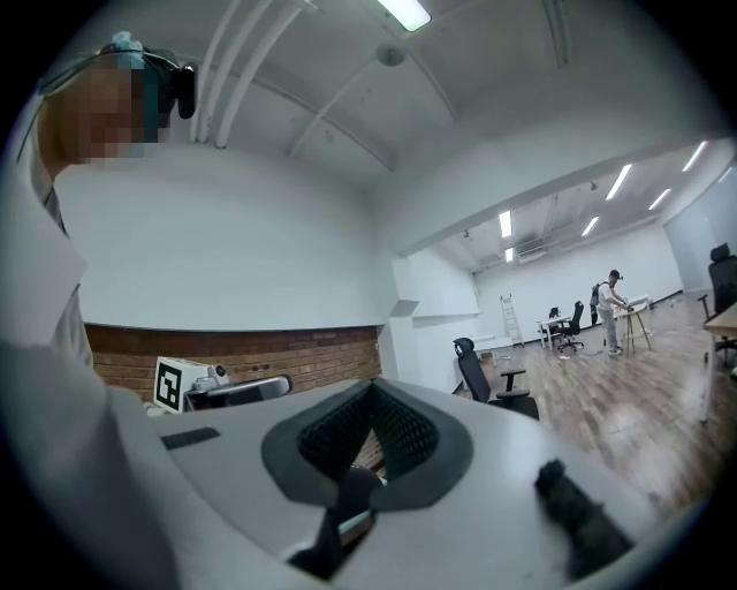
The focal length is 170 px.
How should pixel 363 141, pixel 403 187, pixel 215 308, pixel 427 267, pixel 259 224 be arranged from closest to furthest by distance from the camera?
1. pixel 215 308
2. pixel 259 224
3. pixel 363 141
4. pixel 403 187
5. pixel 427 267

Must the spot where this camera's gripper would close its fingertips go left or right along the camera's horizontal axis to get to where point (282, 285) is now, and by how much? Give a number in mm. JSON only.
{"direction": "left", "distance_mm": 586}

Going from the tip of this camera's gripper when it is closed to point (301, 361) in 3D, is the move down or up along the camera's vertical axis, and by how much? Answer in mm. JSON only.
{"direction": "down", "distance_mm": 424}

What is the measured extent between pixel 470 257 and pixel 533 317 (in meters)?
3.199

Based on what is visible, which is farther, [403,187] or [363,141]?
[403,187]

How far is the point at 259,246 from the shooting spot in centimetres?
101.0

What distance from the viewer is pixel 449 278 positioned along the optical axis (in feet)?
12.500

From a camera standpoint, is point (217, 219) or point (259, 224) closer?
point (217, 219)

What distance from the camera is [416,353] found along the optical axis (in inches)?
73.33

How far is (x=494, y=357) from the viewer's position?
4.325 metres

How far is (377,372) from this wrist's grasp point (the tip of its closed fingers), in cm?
169.1

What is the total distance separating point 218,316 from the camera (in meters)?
0.745

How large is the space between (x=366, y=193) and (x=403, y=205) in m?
0.692

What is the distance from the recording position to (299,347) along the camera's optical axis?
1.167 m

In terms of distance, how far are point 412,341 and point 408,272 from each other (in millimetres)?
774

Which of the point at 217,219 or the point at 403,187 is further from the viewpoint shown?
the point at 403,187

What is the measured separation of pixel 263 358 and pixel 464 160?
2343 mm

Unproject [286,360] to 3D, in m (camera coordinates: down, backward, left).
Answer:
(0.446, -1.067, 0.587)

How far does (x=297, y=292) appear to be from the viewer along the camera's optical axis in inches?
44.81

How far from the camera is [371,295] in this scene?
5.532ft

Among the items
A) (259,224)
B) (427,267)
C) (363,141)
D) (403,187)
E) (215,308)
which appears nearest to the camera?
(215,308)

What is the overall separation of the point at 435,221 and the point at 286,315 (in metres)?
1.490

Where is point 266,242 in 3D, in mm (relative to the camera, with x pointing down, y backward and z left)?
(-350, -1050, 721)

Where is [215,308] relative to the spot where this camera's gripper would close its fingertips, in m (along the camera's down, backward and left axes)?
(0.022, -0.639, 0.833)

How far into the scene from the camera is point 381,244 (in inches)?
74.38

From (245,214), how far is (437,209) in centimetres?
160.0

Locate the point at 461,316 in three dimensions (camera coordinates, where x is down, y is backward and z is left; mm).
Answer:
(562, -4135, -2234)
